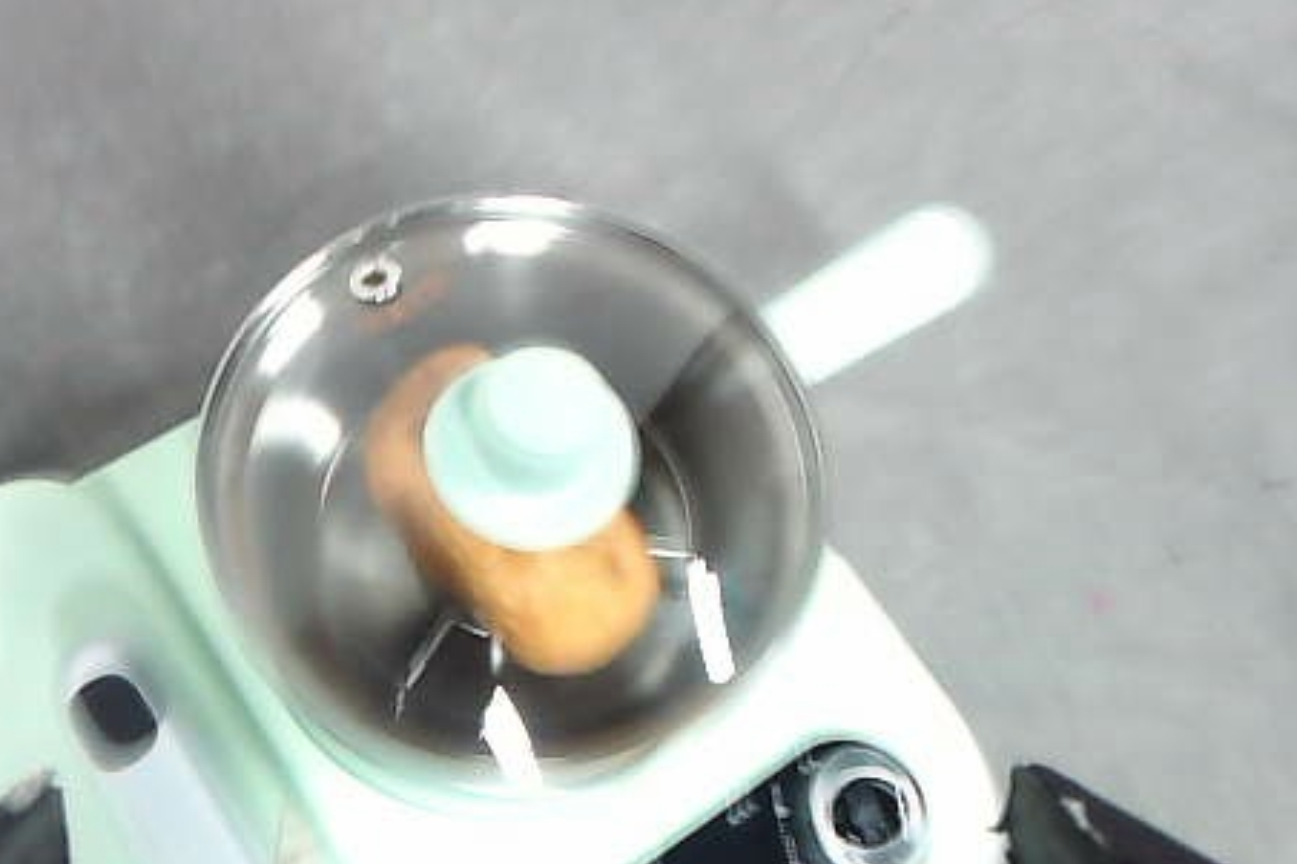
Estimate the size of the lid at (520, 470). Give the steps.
Real size: about 15.0 cm
Endpoints: (275, 687), (725, 291)
Size in pixels = sqrt((725 - 275)^2 + (687 - 291)^2) = 599 px
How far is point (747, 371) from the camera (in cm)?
33.3
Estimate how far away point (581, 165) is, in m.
0.515
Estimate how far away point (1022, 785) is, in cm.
12.2
